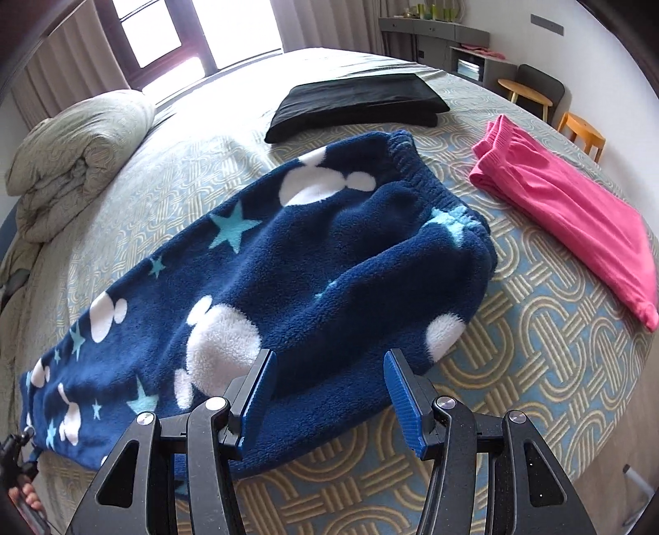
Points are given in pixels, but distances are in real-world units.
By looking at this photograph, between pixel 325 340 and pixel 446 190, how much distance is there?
5.48 inches

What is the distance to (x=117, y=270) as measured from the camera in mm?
294

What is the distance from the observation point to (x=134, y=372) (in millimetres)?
171

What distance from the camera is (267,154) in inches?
12.84

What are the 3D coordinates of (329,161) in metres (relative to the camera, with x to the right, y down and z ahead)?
(-0.002, -0.120, 0.216)

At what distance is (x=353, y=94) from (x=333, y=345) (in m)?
0.426

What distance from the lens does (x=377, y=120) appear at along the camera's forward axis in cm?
32.0

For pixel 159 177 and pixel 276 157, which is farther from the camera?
pixel 159 177

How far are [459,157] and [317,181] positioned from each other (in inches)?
7.54

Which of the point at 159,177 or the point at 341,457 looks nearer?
the point at 341,457

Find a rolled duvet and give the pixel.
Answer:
(78,152)

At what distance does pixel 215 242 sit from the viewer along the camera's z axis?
8.69 inches

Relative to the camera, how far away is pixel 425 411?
76 millimetres

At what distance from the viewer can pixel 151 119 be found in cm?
71.8

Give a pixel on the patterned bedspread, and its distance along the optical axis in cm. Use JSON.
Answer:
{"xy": [536, 350], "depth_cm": 14.7}

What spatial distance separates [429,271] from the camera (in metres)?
0.142

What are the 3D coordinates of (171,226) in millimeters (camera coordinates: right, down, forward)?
(-225, -92, 302)

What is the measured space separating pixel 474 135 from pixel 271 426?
0.427 metres

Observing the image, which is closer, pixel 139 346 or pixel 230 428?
pixel 230 428
